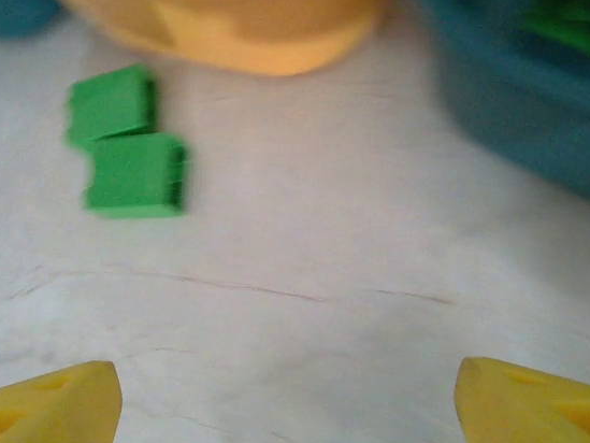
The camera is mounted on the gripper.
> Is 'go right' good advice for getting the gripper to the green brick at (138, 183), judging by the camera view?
no
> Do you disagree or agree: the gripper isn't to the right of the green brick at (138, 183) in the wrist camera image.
disagree
